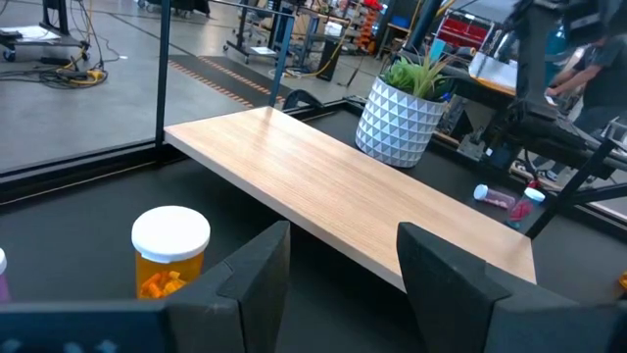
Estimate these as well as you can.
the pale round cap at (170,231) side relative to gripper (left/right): Left
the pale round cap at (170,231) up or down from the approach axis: Down
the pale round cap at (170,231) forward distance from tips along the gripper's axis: 2.8 in
